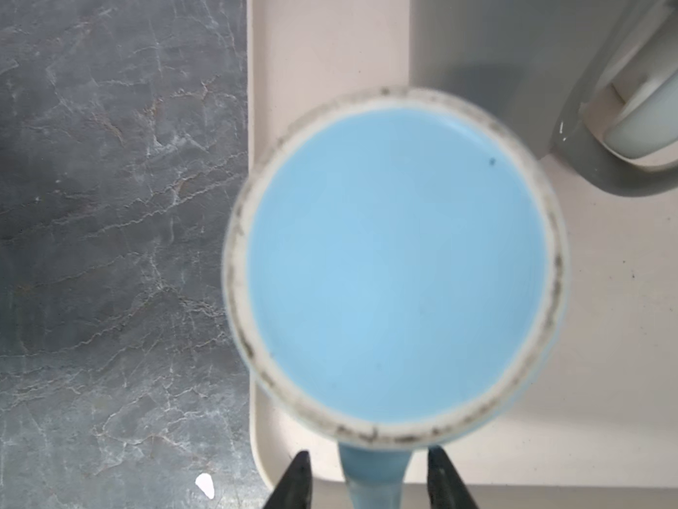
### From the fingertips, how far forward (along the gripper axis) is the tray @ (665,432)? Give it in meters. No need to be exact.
0.03 metres ahead.

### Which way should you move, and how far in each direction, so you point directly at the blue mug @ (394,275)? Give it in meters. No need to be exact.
I'd say 0.01 metres to the right and 0.06 metres up.

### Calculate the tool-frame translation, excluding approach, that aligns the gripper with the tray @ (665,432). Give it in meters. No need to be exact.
The alignment correction needed for the tray @ (665,432) in the end effector's frame is 0.13 metres to the right and 0.03 metres down.

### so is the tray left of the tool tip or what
no

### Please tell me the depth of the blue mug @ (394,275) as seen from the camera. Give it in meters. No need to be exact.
That's 0.06 metres.

